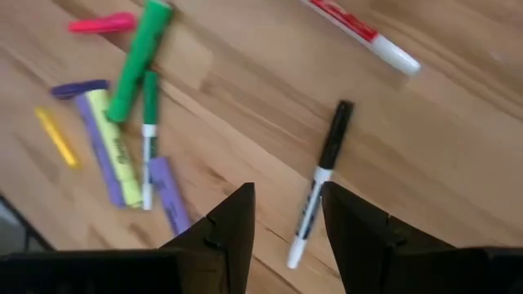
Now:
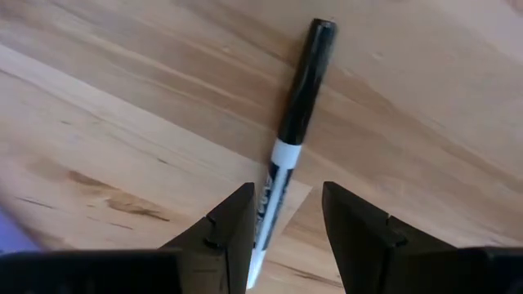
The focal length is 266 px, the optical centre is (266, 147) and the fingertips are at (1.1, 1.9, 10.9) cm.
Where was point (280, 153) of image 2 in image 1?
[317, 174]
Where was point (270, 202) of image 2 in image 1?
[309, 204]
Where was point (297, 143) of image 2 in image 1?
[327, 168]
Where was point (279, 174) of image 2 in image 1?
[315, 186]
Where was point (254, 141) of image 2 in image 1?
[304, 165]
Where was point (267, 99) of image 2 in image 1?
[315, 141]
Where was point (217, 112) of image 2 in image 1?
[288, 146]
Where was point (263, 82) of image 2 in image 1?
[313, 132]
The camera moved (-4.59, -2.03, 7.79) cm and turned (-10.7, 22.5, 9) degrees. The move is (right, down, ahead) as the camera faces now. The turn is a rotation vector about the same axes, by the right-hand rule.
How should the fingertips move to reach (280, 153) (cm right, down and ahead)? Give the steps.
Match in image 1: (317, 174)
Lens distortion: small
With the camera's turn undone = (317, 174) rotated by (10.7, -22.5, -9) degrees = (211, 124)
Shift in x = 211 - 280 = -69 px
Pixels from centre = 211 - 266 = -55 px
Depth = (focal length · move right - pixels from centre · move ahead) / shift = (266 · (-4.59) - (-55) · 7.79) / (-69) = (-1220.94 - (-428.45)) / (-69) = -792.49 / (-69) = 11.5 cm
Right of the camera = (x - centre x) · depth / focal length = (280 - 266) · 11.5 / 266 = 0.6 cm
Down from the camera = (y - centre y) · depth / focal length = (153 - 147) · 11.5 / 266 = 0.3 cm
From the fingertips = (right, down, depth) - fingertips = (0.6, 0.3, 11.5) - (1.1, 1.9, 10.9) = (-0.5, -1.6, 0.6) cm
Between the fingers? maybe
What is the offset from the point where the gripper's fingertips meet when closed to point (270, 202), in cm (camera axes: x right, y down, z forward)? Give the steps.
Match in image 1: (309, 204)
Lens distortion: small
With the camera's turn undone = (309, 204) rotated by (10.7, -22.5, -9) degrees = (208, 154)
Shift in x = 208 - 270 = -62 px
Pixels from centre = 208 - 266 = -58 px
Depth = (focal length · move right - pixels from centre · move ahead) / shift = (266 · (-4.59) - (-58) · 7.79) / (-62) = (-1220.94 - (-451.82)) / (-62) = -769.12 / (-62) = 12.4 cm
Right of the camera = (x - centre x) · depth / focal length = (270 - 266) · 12.4 / 266 = 0.2 cm
Down from the camera = (y - centre y) · depth / focal length = (202 - 147) · 12.4 / 266 = 2.6 cm
From the fingertips = (right, down, depth) - fingertips = (0.2, 2.6, 12.4) - (1.1, 1.9, 10.9) = (-0.9, 0.7, 1.5) cm
Between the fingers? maybe
